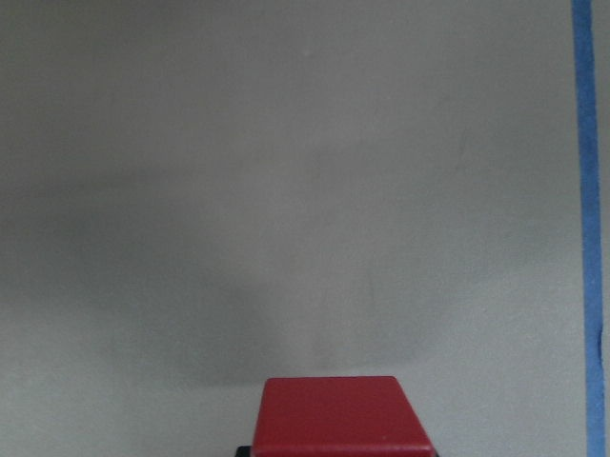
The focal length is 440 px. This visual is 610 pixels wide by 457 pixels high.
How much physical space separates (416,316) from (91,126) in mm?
186

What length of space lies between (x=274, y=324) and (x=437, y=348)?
3.33 inches

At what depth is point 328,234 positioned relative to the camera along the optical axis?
0.726 ft

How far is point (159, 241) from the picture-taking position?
0.715 ft

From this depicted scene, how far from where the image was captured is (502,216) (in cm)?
22.5

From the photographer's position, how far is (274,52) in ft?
0.698

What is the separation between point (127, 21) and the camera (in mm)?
209

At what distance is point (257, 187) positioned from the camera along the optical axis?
8.58 inches

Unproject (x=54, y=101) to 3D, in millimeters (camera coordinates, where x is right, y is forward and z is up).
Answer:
(-119, 210, 62)

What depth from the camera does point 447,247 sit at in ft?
0.737

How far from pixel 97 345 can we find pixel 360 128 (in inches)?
6.67

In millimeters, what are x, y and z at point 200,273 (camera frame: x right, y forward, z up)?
(-52, 220, -21)

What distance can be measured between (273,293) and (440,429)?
0.375 ft

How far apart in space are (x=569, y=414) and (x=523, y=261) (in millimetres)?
88

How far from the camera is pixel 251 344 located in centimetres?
22.4

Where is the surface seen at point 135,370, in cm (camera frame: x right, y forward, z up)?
(-8.5, 22.3, -7.0)

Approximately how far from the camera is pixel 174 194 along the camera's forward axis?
0.216 m

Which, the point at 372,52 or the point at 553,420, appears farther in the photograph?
the point at 553,420

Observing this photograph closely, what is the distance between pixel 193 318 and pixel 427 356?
0.398 ft
